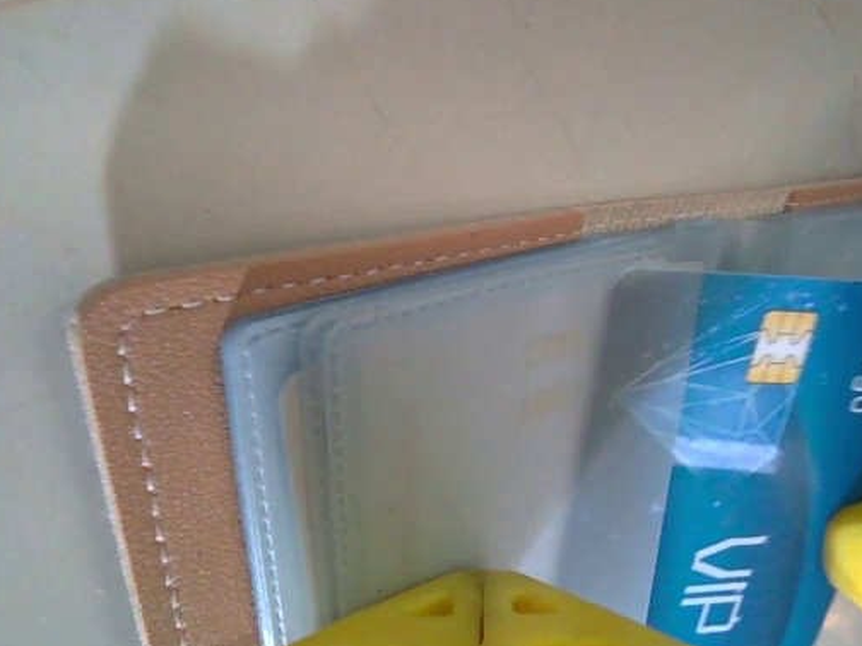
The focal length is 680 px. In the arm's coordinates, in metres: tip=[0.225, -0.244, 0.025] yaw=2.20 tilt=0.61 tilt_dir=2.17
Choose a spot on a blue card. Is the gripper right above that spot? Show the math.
Blue card: at (806, 366)
Where the gripper would land: (443, 564)
Gap right in the image ≈ 0.049 m
Gap up in the image ≈ 0.028 m
Image right, in the arm's axes = (cos(yaw), sin(yaw)) = (cos(2.20), sin(2.20)) = (-0.589, 0.808)
Image up, in the arm's axes = (-sin(yaw), cos(yaw)) = (-0.808, -0.589)
Move = gap right × image right + gap up × image up = 0.049 × (-0.589, 0.808) + 0.028 × (-0.808, -0.589) = (-0.051, 0.023) m
New position = tip + move = (0.225, -0.244) + (-0.051, 0.023) = (0.174, -0.221) m
Distance to move = √((-0.051)² + 0.023²) = 0.056 m
Lined up (within 0.02 m)? 0.056 ≥ 0.02, so no
